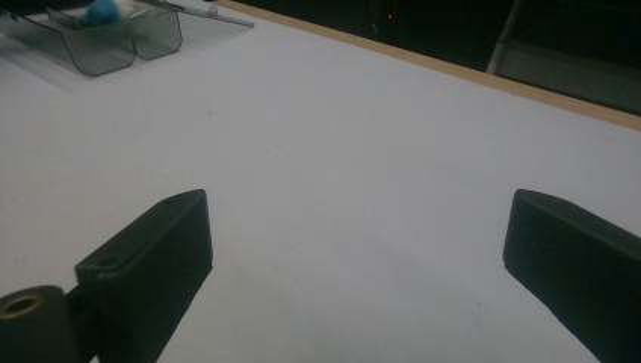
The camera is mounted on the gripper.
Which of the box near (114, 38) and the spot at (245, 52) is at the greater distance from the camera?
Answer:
spot at (245, 52)
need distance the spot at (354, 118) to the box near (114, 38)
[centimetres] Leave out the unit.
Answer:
25.7
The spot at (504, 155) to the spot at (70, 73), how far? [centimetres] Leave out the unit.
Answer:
42.0
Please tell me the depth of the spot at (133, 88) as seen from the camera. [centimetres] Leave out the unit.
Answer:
31.7
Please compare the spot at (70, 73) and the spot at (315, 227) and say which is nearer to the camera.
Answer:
spot at (315, 227)
